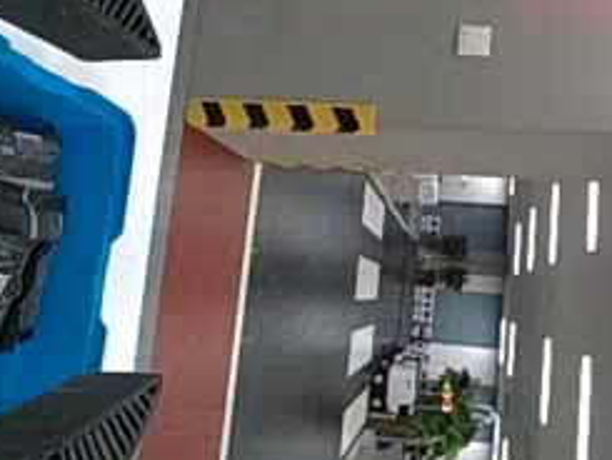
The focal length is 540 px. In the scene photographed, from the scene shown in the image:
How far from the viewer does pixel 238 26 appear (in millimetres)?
2330

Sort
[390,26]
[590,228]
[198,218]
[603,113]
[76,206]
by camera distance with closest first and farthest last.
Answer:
[76,206] → [603,113] → [390,26] → [198,218] → [590,228]

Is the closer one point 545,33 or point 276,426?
point 545,33

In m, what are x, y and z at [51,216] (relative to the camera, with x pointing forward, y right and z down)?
(0.489, -0.217, -0.012)

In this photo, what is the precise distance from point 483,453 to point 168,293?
323.25 inches

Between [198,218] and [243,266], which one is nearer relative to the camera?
[198,218]

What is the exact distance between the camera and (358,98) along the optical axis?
84.65 inches

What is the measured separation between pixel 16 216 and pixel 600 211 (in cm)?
573.8

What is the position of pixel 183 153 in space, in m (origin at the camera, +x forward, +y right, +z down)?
(2.582, -0.561, -0.357)

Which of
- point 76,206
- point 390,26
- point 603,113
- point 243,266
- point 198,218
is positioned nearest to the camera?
point 76,206

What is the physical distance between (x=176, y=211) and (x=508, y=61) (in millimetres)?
1570

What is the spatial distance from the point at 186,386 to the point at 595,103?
2.246 m

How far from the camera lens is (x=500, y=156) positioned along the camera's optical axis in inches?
91.53

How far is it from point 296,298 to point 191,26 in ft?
7.829

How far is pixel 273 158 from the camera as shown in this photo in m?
2.858

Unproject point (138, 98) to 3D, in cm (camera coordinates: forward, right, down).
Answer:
(66.0, -19.6, -15.6)

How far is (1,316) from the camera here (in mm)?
451

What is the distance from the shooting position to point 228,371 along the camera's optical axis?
316.2cm

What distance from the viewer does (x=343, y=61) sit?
218.2cm

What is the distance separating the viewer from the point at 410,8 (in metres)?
2.133

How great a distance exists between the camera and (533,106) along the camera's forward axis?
1963mm

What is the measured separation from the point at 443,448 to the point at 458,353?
7.146 feet
